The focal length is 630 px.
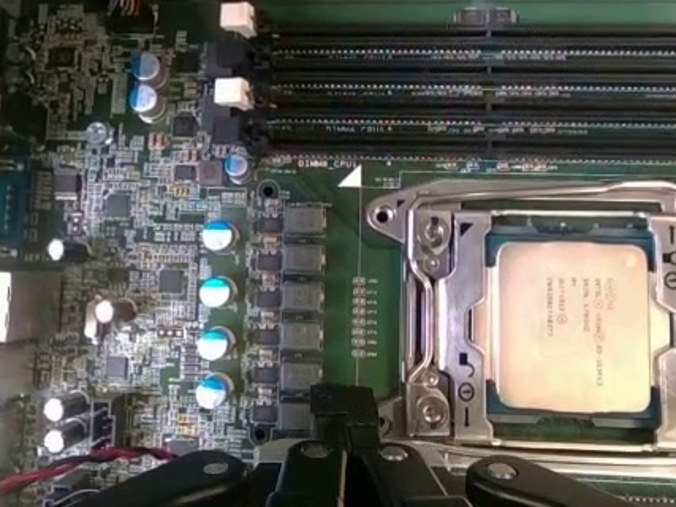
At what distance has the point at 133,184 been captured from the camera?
0.173 metres

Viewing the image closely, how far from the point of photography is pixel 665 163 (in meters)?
0.171

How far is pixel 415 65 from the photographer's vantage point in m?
0.173

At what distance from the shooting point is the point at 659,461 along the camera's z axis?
167 mm

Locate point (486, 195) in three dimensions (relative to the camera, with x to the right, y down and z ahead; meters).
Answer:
(0.039, -0.016, 0.170)

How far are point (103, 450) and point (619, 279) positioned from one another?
0.464ft

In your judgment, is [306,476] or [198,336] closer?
[306,476]

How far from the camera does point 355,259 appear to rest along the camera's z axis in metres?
0.171

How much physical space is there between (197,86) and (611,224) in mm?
118

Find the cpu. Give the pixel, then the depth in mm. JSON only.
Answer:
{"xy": [572, 324], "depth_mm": 163}

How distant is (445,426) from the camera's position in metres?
0.164

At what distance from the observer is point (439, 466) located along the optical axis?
0.397 ft

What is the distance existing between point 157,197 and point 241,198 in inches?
0.94

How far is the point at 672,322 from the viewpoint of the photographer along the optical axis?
0.164 metres

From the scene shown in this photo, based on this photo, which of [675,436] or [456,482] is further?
[675,436]

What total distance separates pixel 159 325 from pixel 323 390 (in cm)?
4.9

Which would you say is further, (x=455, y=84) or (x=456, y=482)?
(x=455, y=84)

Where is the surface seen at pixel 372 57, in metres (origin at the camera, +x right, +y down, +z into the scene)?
(0.010, -0.055, 0.173)
